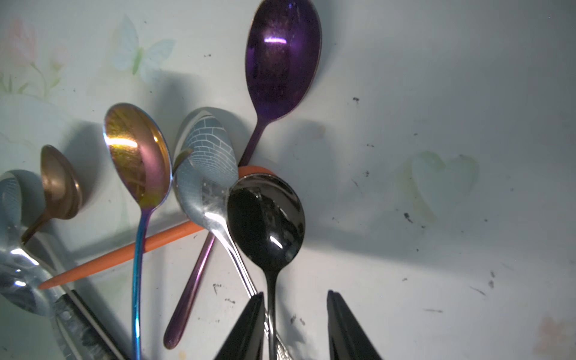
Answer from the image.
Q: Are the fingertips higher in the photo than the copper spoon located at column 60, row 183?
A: no
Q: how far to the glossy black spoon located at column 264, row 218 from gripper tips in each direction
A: left: 0.012 m, then up: 0.031 m, then forward: 0.016 m
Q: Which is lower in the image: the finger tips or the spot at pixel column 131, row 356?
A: the spot at pixel column 131, row 356
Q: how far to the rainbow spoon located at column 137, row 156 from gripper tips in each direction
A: left: 0.084 m, then up: 0.050 m, then forward: 0.042 m
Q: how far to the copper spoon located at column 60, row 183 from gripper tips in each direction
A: left: 0.143 m, then up: 0.031 m, then forward: 0.049 m
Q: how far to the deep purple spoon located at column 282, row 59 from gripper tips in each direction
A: left: 0.004 m, then up: 0.095 m, then forward: 0.057 m
